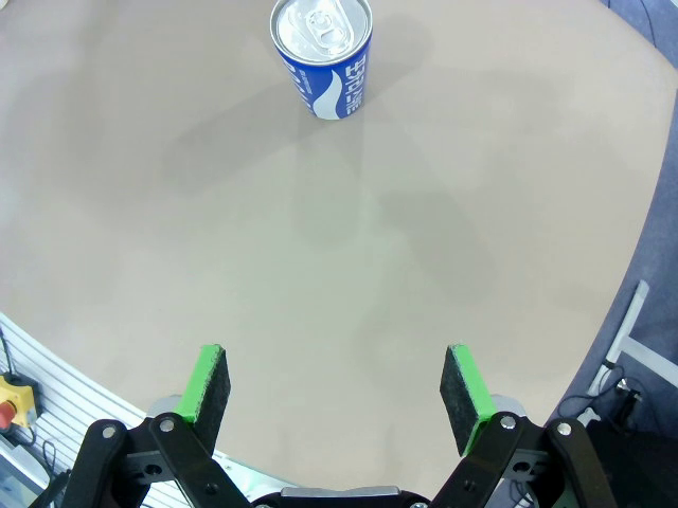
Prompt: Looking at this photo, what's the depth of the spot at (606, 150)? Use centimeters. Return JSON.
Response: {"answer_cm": 30.7}

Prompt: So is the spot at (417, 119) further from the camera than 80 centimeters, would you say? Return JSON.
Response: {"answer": false}

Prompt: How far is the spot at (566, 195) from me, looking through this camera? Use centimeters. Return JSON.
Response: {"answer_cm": 31.5}

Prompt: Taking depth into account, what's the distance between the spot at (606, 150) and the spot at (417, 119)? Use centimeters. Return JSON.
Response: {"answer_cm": 19.7}

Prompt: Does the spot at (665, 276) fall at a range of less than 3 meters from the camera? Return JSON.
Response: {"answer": true}

